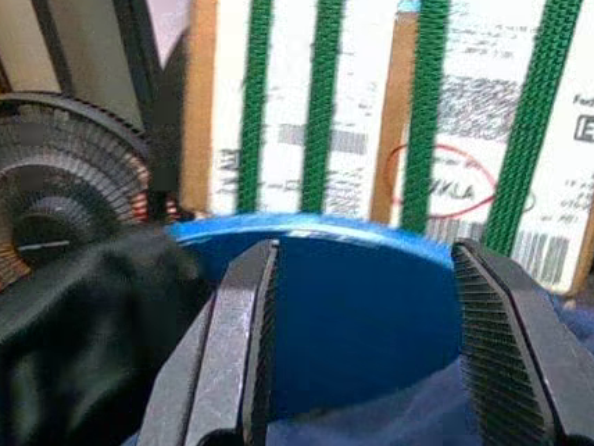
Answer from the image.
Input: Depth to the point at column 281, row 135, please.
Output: The camera sees the point at column 281, row 135 at a depth of 12.5 in.
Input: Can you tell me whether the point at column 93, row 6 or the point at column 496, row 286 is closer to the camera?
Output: Comparing the point at column 93, row 6 and the point at column 496, row 286, the smaller distance from the camera belongs to the point at column 496, row 286.
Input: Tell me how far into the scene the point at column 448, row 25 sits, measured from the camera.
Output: Looking through the camera, the point at column 448, row 25 is about 10.7 in away.
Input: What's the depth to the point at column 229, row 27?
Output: The point at column 229, row 27 lies at roughly 12.2 in from the camera.
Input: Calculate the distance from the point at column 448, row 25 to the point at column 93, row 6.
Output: In the real scene, the point at column 448, row 25 and the point at column 93, row 6 are separated by 36.8 in, point to point.
